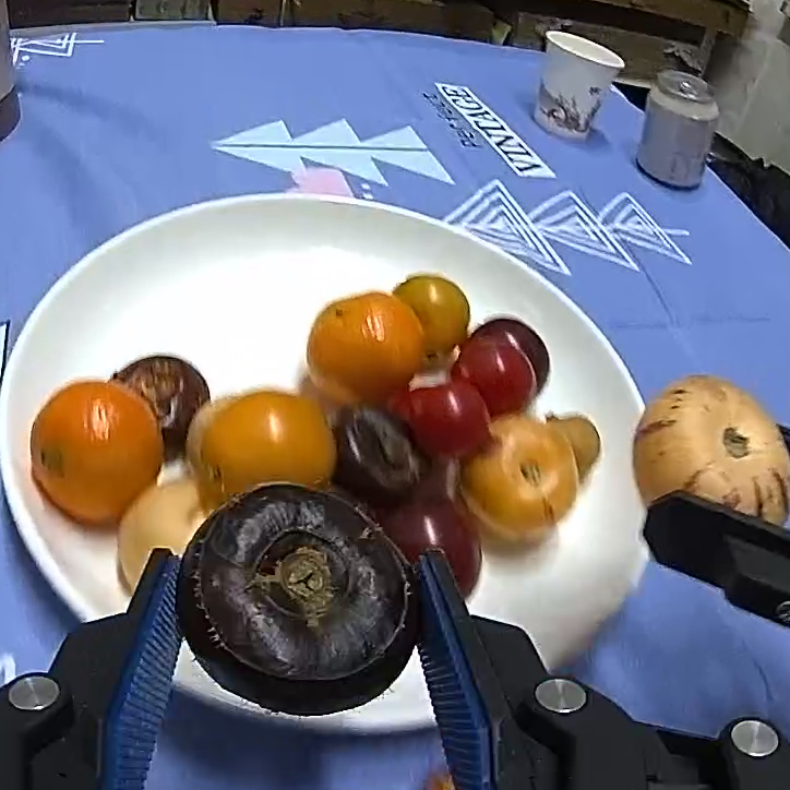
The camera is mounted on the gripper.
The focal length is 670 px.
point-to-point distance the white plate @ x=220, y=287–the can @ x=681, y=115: 419 mm
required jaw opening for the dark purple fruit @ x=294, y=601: 42 mm
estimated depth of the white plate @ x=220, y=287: 315 mm
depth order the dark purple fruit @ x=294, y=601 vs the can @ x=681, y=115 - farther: The can
